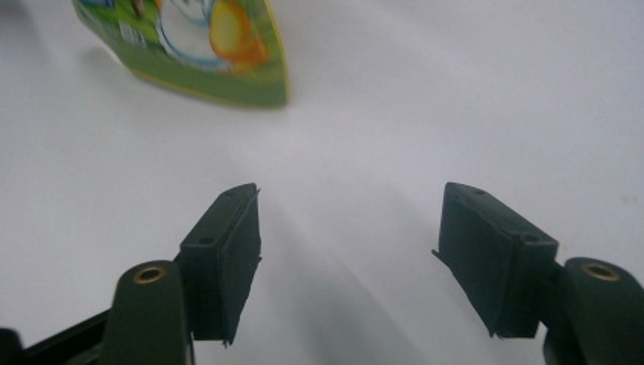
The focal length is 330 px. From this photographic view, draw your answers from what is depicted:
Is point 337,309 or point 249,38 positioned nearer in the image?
point 337,309

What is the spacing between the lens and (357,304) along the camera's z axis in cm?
13.0

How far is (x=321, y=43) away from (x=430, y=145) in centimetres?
10.6

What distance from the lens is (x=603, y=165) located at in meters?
0.17

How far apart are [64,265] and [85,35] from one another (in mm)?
164

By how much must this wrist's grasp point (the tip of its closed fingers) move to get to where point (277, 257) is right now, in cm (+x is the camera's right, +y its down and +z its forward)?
(-2.7, 2.5, 2.7)

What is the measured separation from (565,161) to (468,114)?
2.19 inches

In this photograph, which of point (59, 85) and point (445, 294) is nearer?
point (445, 294)

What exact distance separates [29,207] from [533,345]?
0.689ft

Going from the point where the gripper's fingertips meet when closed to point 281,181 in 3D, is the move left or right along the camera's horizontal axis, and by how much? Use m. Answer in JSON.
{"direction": "left", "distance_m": 0.028}

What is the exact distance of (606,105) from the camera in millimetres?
201

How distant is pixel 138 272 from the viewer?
0.06 meters

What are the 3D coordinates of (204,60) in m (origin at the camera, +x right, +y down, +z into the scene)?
(-0.062, -0.064, 0.174)

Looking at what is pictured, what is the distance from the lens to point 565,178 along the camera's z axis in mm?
169

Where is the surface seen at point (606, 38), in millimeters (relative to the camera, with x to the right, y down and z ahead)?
(210, -106, 242)

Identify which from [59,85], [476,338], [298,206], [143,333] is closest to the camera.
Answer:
[143,333]

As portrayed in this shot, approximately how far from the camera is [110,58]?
20.6 cm

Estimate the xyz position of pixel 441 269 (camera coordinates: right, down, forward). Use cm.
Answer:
(5.1, 3.7, 13.9)

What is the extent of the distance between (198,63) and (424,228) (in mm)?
143

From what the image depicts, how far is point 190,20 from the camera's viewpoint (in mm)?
166

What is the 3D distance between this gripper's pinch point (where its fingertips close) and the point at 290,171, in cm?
5.8

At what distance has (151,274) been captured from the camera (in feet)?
0.21

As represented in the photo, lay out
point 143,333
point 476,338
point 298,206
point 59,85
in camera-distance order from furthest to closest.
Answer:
point 59,85 → point 298,206 → point 476,338 → point 143,333

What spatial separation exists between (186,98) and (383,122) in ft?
0.37

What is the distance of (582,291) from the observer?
5.5 cm

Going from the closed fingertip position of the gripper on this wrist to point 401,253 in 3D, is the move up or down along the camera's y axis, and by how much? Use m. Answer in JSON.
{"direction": "down", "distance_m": 0.024}
